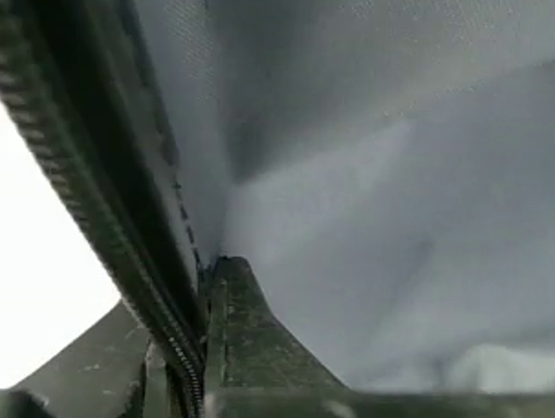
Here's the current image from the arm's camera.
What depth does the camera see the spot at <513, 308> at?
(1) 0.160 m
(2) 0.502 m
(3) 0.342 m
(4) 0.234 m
3
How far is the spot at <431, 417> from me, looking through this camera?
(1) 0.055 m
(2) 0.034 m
2
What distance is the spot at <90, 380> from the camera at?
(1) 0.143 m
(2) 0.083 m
2
